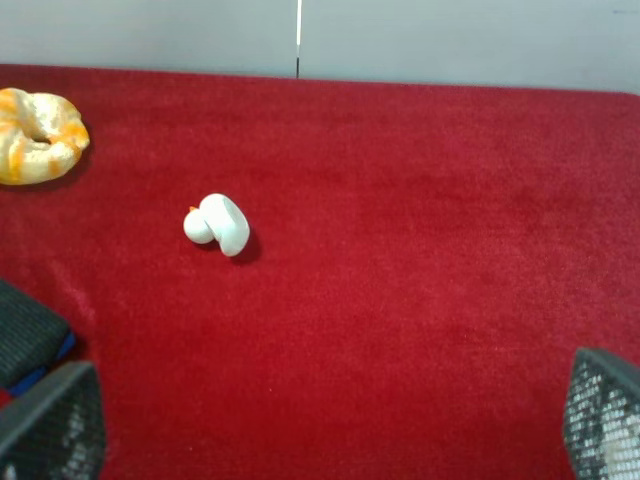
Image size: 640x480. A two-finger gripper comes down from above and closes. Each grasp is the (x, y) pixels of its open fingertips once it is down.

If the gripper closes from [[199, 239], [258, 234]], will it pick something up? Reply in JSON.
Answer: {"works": false, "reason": "finger_hits_object"}

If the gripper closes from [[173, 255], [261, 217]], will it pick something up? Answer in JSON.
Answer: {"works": true}

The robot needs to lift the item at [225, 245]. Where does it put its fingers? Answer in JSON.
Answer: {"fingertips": [[181, 263], [252, 205]]}

